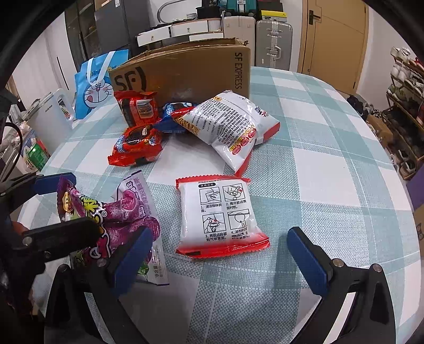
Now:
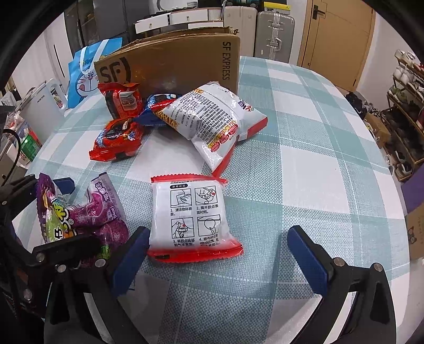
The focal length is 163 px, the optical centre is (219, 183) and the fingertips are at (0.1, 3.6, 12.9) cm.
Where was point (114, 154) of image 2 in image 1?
[134, 159]
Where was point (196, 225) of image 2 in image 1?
[227, 220]
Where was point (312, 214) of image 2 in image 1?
[327, 208]
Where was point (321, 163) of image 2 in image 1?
[331, 163]
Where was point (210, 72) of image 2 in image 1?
[223, 82]
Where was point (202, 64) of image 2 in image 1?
[216, 74]
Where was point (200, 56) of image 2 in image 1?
[214, 66]
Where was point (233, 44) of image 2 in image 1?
[245, 54]
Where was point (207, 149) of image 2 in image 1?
[228, 152]
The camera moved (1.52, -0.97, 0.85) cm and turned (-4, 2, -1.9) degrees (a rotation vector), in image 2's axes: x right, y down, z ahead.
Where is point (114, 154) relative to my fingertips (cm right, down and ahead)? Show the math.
Same point in image 1: (134, 159)
Lens distortion: too large to triangulate
Depth by eye ~ 14.8 cm
Right of the camera ~ -11.4 cm
Down from the camera ~ -3.2 cm
Offset = (right, down, depth) - fingertips = (-11.4, -3.2, 14.8) - (0.1, 3.6, 12.9) = (-11.5, -6.8, 1.9) cm
Would the fingertips close on that exact spot? no
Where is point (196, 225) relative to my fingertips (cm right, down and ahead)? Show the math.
Same point in image 1: (227, 220)
Lens distortion: small
Corrected for the turn = (227, 220) rotated by (4, -2, 1.9) degrees = (220, 208)
Disparity in x = 220 - 196 = 24 px
Pixels from centre = 220 - 219 = 1 px
Depth = (focal length * move right - pixels from centre * move ahead) / disparity = (163 * 1.52 - 1 * 0.85) / 24 = (247.76 - 0.85) / 24 = 246.91 / 24 = 10.3 cm
Right of the camera ~ -1.5 cm
Down from the camera ~ 2.8 cm
Offset = (right, down, depth) - fingertips = (-1.5, 2.8, 10.3) - (0.1, 3.6, 12.9) = (-1.6, -0.8, -2.6) cm
Would the fingertips close on that exact spot? maybe
